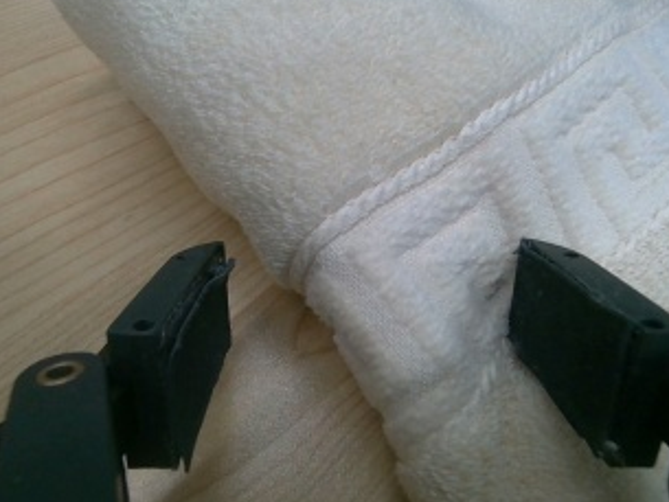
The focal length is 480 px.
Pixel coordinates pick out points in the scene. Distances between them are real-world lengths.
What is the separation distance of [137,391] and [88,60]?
13.6 centimetres

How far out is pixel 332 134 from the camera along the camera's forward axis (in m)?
0.094

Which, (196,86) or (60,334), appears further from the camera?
(60,334)

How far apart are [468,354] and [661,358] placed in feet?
0.098

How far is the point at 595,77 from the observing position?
0.424 feet

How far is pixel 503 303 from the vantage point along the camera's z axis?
0.095 meters

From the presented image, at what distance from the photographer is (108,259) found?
0.122 metres

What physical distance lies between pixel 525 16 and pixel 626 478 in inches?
4.31

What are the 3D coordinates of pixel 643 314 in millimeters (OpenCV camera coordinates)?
(44, 9, 69)

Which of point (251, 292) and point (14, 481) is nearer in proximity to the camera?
point (14, 481)

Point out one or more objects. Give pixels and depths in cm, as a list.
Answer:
- towel (349, 93): 8.9 cm

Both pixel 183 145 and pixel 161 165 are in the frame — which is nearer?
pixel 183 145

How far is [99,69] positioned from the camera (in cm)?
15.6

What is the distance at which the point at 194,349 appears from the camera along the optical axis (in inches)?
3.02

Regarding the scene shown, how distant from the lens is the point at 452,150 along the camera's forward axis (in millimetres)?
91

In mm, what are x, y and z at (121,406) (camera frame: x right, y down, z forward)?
(-30, 22, 65)

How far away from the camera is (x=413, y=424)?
0.275 feet

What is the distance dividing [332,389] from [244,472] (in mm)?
27
